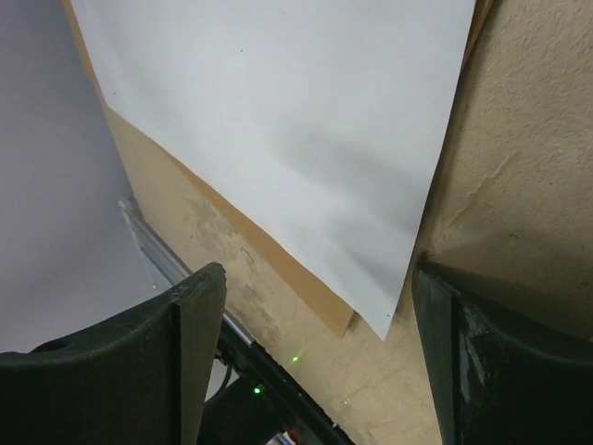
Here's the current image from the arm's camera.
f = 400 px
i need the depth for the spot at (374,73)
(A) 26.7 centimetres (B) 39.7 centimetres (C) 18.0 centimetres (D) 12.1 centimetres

D

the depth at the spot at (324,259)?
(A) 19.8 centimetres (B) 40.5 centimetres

A

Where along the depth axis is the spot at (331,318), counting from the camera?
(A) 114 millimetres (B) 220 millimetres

B

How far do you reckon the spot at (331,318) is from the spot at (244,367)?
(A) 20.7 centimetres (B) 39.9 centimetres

A

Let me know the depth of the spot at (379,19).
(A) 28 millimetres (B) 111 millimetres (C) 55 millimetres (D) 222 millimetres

B

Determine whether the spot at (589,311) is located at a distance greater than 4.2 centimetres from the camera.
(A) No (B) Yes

B

